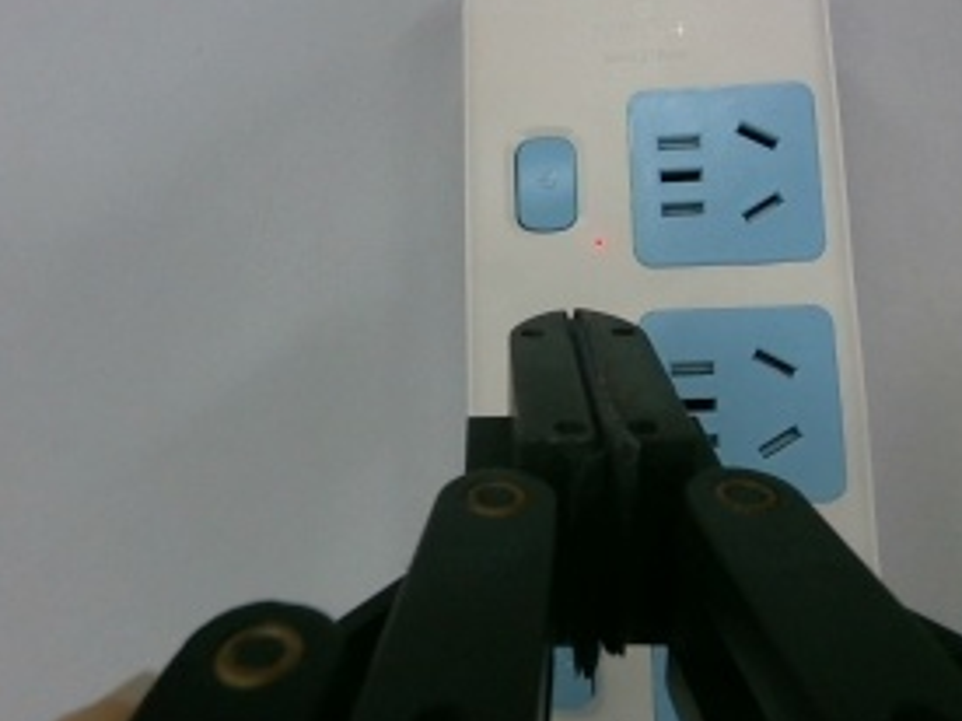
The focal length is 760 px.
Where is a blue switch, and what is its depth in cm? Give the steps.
Position in the image: (543, 155)
Endpoints: (545, 138), (545, 229)
Apparent size = 229 - 138 = 91 px
True size: about 1.8 cm
Distance from the camera = focal length * true size / apparent size = 760 * 1.8 / 91 = 15.0 cm
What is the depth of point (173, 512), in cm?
17.2
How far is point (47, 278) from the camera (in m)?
0.184
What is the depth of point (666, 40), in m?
0.146
